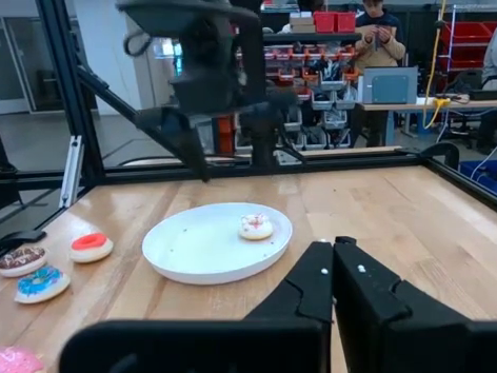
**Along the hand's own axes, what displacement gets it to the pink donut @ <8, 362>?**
left by 9 in, down by 6 in, forward by 4 in

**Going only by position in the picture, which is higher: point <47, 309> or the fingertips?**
the fingertips

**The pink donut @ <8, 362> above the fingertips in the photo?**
no

